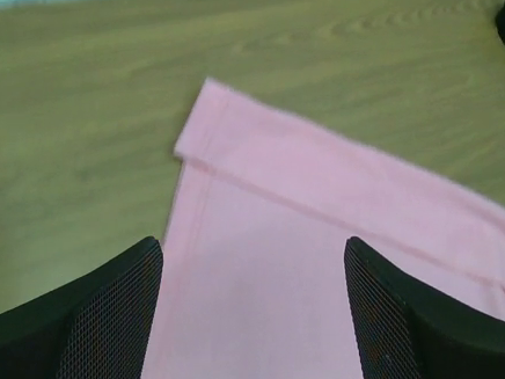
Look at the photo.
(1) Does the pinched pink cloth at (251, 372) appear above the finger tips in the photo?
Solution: No
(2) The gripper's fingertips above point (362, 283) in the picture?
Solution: Yes
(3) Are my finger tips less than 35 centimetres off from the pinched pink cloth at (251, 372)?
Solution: Yes
